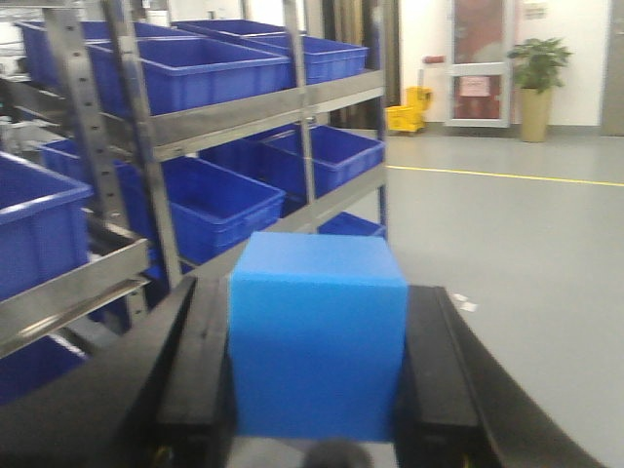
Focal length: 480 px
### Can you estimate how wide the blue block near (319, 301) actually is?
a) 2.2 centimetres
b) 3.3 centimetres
b

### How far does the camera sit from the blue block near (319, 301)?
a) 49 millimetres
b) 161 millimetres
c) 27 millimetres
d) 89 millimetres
d

